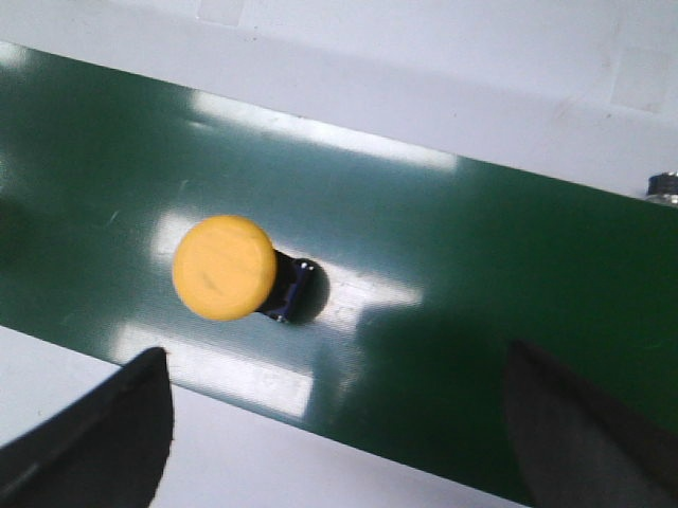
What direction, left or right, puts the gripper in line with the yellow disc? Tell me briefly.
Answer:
Left, no doubt.
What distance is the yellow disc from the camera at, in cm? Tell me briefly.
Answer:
Somewhere near 17.7 centimetres.
